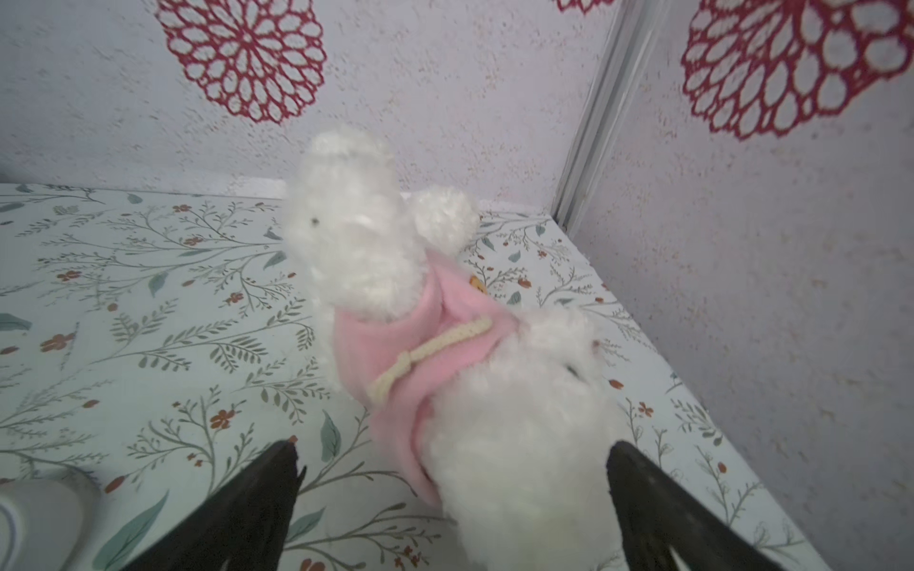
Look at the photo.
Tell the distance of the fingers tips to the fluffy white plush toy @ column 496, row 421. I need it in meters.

0.026

